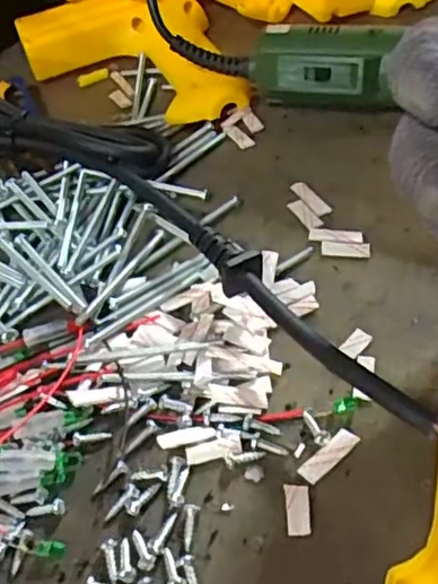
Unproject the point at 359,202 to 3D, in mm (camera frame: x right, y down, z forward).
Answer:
(65, -41, 301)

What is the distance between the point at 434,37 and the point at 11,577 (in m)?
0.215

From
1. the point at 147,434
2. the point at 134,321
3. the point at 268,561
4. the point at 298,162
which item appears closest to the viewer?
the point at 268,561

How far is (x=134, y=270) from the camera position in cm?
29.2

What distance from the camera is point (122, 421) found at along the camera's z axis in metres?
0.247

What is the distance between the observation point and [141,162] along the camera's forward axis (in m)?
0.308

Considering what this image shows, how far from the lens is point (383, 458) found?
0.224m

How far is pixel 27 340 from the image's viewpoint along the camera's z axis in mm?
273

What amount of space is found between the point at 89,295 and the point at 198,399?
0.077 m

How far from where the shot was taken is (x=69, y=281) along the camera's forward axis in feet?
0.926

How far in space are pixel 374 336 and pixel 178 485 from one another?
93 millimetres

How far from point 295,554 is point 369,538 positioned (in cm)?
2.4

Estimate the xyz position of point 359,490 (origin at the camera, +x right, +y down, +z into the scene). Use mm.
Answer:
(46, 65, 220)

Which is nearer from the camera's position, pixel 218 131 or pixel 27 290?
pixel 27 290

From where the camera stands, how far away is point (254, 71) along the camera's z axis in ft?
1.091

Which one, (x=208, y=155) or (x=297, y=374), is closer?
(x=297, y=374)

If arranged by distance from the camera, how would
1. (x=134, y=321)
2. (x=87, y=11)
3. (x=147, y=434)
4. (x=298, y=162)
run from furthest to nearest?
(x=87, y=11) > (x=298, y=162) > (x=134, y=321) > (x=147, y=434)

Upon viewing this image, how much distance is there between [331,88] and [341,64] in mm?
12

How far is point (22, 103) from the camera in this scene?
390mm

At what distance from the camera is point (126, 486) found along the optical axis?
232 millimetres

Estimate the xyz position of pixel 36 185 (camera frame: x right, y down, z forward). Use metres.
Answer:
(-0.089, -0.052, 0.316)

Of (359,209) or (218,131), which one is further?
(218,131)

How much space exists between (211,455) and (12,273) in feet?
0.410
